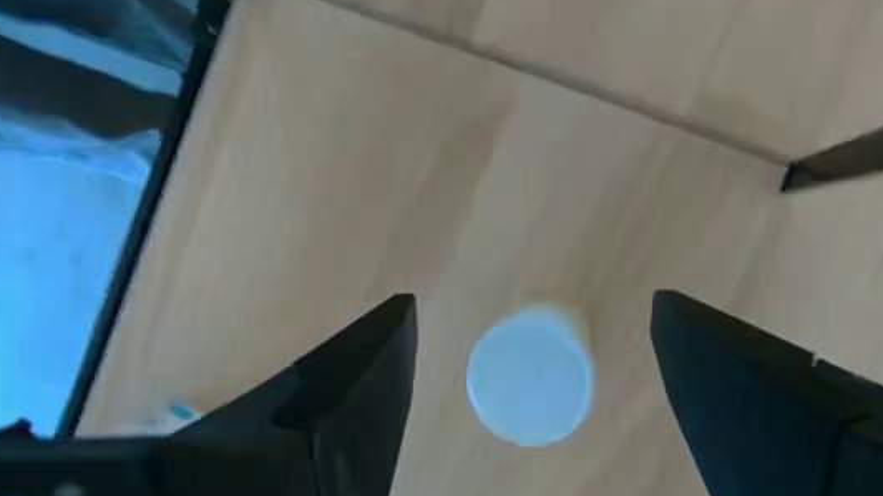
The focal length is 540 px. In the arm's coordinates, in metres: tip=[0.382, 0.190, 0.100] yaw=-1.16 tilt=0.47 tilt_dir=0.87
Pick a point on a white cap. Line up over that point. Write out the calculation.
White cap: at (531, 360)
Spot straight below the gripper: (542, 314)
Gap right in the image: about -0.002 m
Gap up in the image: about -0.009 m
Image right, in the arm's axes = (cos(yaw), sin(yaw)) = (cos(-1.16), sin(-1.16)) = (0.399, -0.917)
Image up, in the arm's axes = (-sin(yaw), cos(yaw)) = (0.917, 0.399)
Move = gap right * image right + gap up * image up = -0.002 * (0.399, -0.917) + (-0.009) * (0.917, 0.399) = (-0.009, -0.002) m
New position = tip + move = (0.382, 0.190) + (-0.009, -0.002) = (0.373, 0.188) m
Length of the move = sqrt((-0.009)^2 + (-0.002)^2) = 0.009 m
Already lined up (within 0.02 m)? 0.009 < 0.02, so yes
